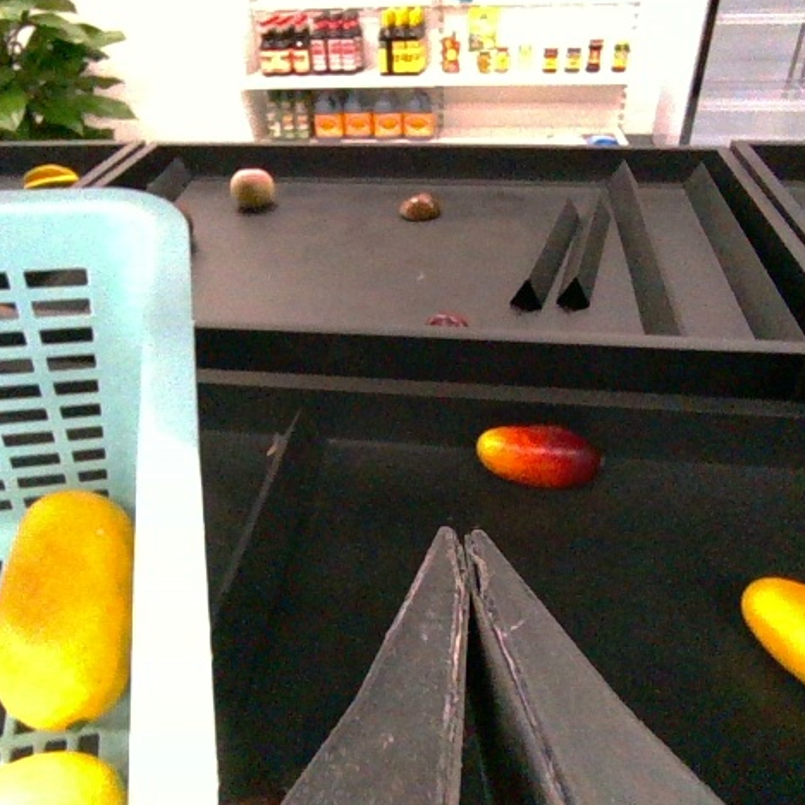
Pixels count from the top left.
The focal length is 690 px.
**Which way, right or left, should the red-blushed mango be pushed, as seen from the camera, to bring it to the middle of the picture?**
left

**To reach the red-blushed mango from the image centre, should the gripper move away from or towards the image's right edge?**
towards

